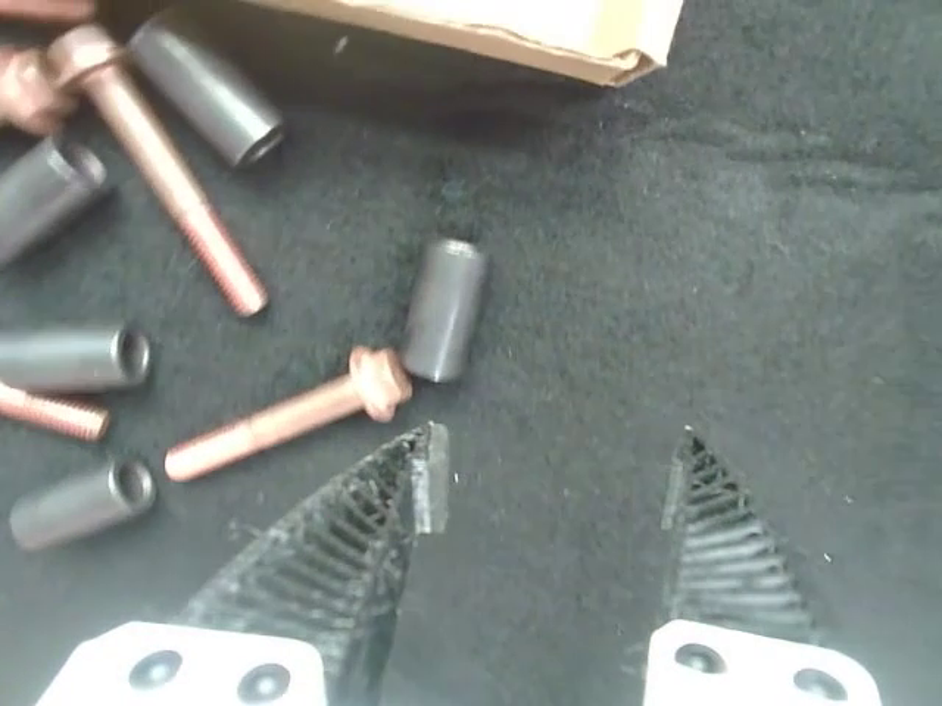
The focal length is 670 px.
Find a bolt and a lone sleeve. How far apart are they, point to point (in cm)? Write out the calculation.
Bolt: at (281, 419), depth ≈ 18.5 cm
Lone sleeve: at (443, 309), depth ≈ 17.6 cm
Offset across the image ≈ 5.4 cm
Depth offset = 18.5 − 17.6 = 0.9 cm
Total distance = √(offset across the image² + depth offset²) = √(5.4² + 0.9²) = 5.5 cm
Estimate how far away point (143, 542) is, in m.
0.21
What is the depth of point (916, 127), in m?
0.17
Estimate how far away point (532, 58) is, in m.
0.13
